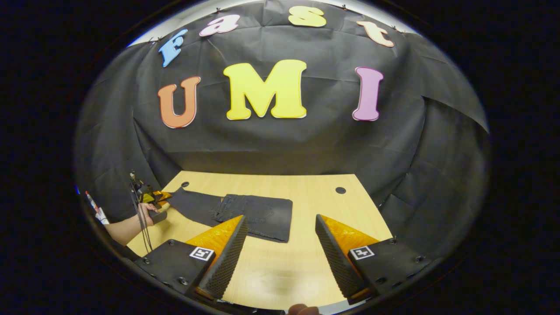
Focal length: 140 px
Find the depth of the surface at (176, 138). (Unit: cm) 65 cm
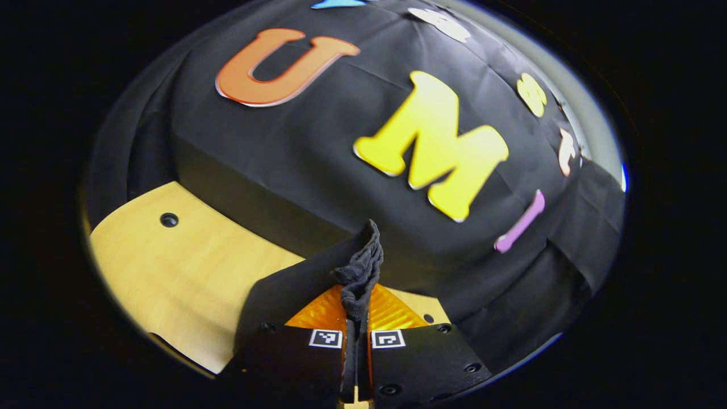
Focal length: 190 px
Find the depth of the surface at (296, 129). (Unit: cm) 32 cm
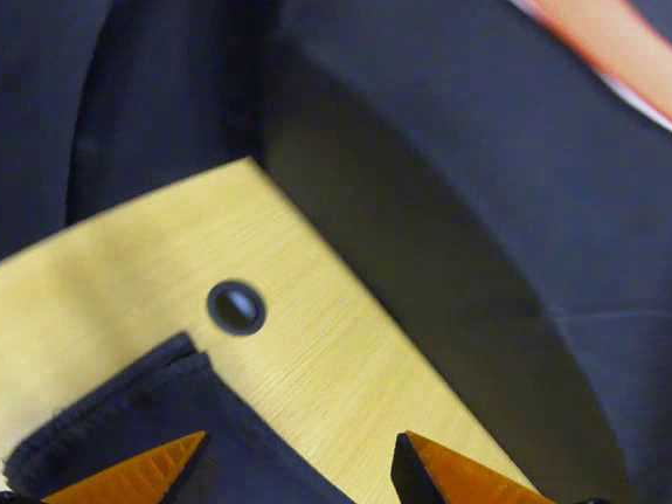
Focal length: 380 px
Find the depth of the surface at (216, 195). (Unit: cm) 32 cm
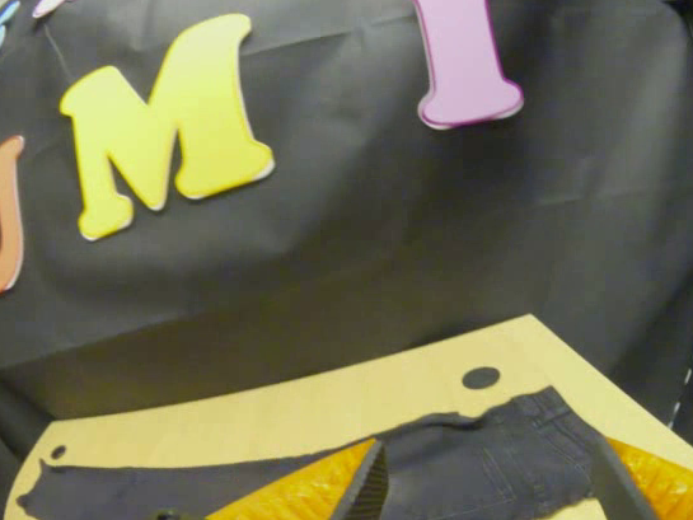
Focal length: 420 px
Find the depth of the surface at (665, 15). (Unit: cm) 44 cm
